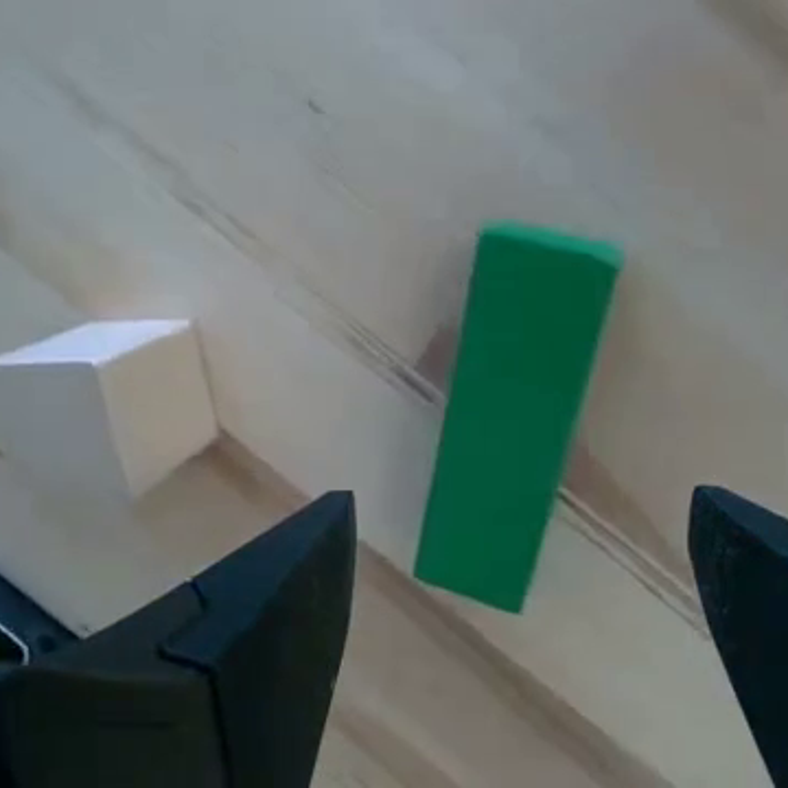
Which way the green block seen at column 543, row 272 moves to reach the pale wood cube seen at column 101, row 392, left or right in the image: left.
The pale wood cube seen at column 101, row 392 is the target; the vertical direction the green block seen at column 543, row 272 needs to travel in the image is down.
